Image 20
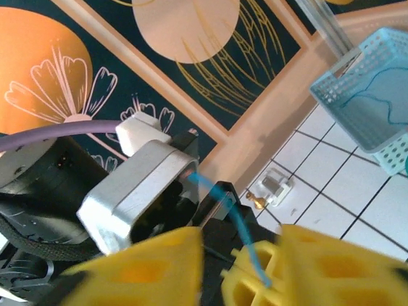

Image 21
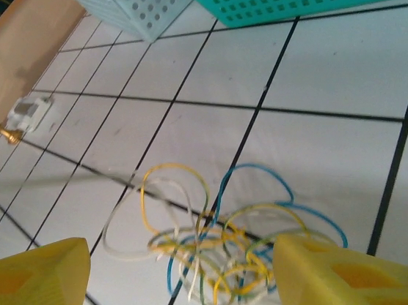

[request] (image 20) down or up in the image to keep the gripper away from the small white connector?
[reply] Down.
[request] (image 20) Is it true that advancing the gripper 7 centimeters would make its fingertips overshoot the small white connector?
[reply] Yes.
